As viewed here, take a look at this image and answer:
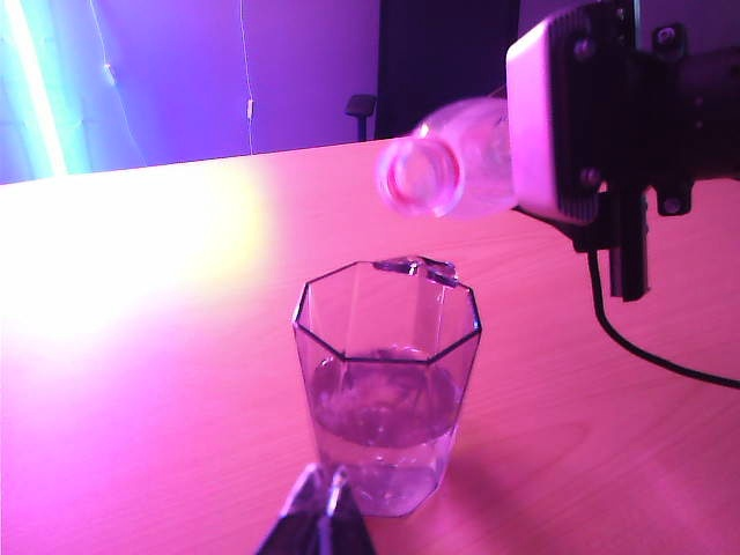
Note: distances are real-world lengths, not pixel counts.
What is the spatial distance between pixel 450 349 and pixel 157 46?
5.910 ft

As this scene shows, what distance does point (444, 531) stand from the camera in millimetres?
247

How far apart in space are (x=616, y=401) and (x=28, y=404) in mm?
355

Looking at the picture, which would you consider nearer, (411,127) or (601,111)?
(601,111)

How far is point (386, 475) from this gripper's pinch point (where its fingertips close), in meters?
0.147

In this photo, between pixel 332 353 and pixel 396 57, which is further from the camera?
pixel 396 57

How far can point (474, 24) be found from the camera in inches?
67.29

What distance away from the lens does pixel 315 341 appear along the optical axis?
202 millimetres

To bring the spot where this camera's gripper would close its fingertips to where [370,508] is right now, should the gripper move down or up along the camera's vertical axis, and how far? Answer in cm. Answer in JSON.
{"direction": "down", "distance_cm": 7.0}

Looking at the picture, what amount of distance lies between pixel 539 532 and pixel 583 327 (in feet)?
0.600

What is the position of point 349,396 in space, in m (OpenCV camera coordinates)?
(-0.012, 0.046, 0.204)

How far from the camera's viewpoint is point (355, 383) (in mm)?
200

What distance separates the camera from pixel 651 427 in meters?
0.307

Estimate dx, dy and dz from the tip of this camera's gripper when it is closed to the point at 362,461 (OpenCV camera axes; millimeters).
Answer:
(2, 42, 133)

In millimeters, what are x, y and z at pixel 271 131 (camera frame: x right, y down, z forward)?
(-399, -543, 1930)

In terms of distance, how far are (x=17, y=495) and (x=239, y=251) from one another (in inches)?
10.55

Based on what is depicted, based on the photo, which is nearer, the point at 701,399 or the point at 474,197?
the point at 474,197

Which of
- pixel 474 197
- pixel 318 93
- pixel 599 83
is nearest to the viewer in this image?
pixel 599 83

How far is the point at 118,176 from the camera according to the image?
0.650m

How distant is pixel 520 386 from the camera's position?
33.5 cm

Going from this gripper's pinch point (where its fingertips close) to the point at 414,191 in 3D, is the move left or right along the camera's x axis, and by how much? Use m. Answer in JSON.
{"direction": "right", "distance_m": 0.024}

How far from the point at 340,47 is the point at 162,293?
1.704 m

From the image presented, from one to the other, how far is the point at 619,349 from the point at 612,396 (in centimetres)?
5.2

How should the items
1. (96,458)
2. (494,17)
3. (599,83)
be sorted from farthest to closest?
(494,17), (96,458), (599,83)

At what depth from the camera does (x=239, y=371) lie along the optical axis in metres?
0.342

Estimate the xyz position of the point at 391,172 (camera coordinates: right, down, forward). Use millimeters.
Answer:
(5, -44, 219)

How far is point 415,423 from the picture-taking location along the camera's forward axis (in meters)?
0.216
